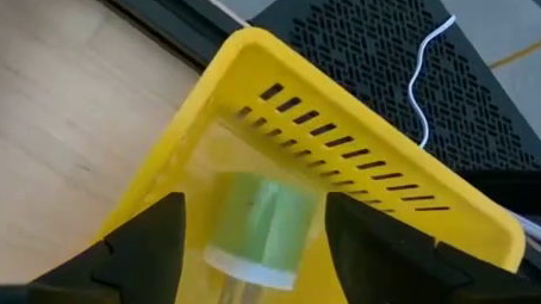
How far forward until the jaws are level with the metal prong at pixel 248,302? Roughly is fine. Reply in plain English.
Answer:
2 centimeters from the fingertips.
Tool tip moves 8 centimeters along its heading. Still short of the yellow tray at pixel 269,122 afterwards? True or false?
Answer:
false
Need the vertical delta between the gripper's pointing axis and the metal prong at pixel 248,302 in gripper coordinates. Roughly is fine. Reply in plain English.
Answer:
5 centimeters down in the tool frame.
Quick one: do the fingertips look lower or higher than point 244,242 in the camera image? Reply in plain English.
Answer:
The fingertips are higher in the camera image.
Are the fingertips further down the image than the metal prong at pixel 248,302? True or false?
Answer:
False.
